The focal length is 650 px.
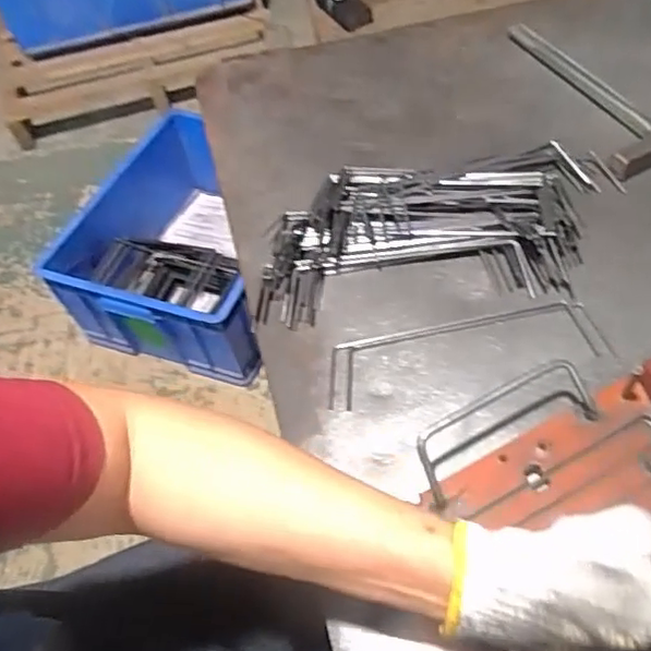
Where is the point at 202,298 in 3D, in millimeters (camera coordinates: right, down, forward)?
(-273, -59, 1525)

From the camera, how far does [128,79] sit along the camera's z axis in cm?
193.4

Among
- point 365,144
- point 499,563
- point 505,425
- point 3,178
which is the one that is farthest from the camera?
point 3,178

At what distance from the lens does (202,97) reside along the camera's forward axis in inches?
29.58

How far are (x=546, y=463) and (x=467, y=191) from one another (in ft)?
0.88

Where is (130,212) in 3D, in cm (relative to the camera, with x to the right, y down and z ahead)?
(-44.8, -26.2, 160.3)

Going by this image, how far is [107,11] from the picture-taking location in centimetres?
198.1

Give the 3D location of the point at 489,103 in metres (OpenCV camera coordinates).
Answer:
(0.175, -0.236, 0.688)

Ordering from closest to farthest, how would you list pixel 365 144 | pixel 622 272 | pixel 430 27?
pixel 622 272
pixel 365 144
pixel 430 27

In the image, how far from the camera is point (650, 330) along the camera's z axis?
48.8 cm

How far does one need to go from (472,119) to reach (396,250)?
199mm

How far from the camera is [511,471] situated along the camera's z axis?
1.431ft

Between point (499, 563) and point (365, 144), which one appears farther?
point (365, 144)

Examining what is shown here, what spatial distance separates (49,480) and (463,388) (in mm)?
295

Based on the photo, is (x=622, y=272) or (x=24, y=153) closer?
(x=622, y=272)

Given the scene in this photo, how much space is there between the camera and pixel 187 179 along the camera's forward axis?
5.431 feet

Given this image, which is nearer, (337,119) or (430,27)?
(337,119)

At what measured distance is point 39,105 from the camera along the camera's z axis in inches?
75.96

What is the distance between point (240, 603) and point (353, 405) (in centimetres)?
18.8

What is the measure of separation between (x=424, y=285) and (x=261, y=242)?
154 millimetres

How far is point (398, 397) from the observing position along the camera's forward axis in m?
0.50

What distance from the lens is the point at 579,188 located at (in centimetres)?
59.6

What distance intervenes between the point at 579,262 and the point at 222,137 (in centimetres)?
38.0
